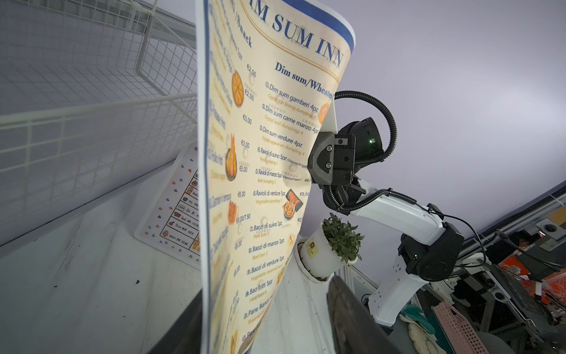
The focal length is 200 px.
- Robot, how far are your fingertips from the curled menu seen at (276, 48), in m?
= 0.145
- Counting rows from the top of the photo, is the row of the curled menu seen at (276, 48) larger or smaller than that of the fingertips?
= smaller
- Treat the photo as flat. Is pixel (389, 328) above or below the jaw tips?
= below
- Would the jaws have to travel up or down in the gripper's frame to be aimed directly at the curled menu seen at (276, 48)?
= up
